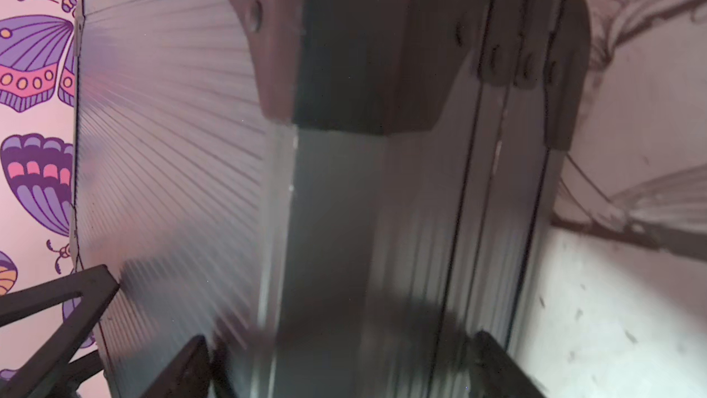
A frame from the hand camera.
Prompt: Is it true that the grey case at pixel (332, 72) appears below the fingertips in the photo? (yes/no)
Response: no

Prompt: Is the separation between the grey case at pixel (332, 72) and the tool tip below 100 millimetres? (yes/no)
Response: yes

